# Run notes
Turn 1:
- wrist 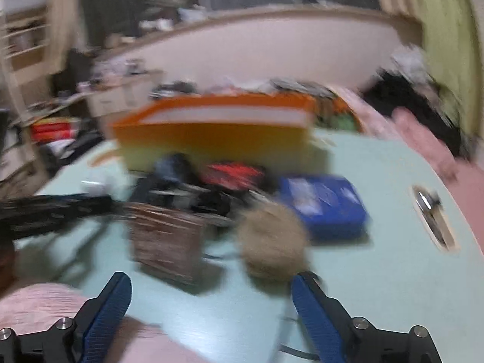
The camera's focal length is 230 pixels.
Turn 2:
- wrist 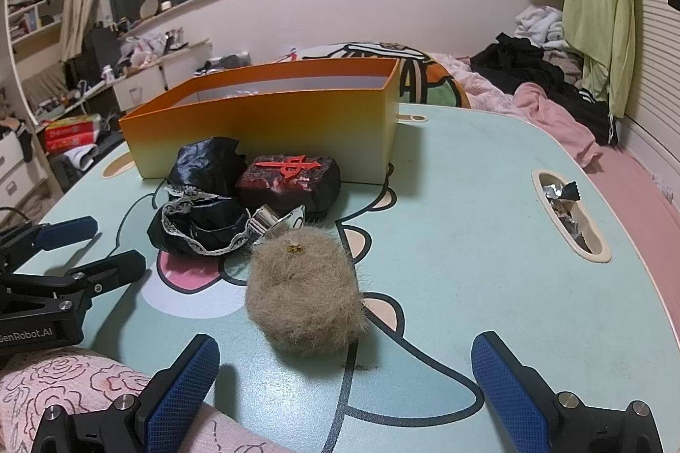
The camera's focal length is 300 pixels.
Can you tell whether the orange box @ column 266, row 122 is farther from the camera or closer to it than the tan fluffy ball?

Farther.

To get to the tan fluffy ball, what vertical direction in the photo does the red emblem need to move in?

Down.

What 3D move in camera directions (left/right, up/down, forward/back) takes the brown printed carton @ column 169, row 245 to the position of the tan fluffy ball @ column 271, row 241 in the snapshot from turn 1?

Right: 2.4 in, up: 0.1 in, back: 0.4 in.

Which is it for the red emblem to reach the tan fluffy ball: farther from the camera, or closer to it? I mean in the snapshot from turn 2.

Closer.

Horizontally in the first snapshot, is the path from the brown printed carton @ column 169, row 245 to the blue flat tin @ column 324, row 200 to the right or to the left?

Right.

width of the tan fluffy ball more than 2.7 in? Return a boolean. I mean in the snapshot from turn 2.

False

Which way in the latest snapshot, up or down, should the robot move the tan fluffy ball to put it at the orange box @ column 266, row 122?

Up.

